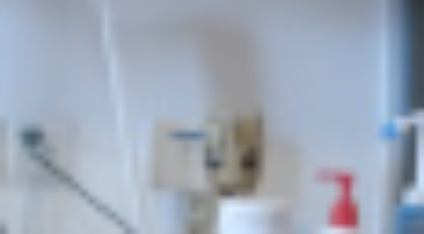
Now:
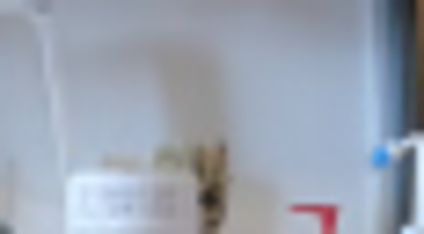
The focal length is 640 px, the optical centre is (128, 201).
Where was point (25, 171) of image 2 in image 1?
[85, 131]
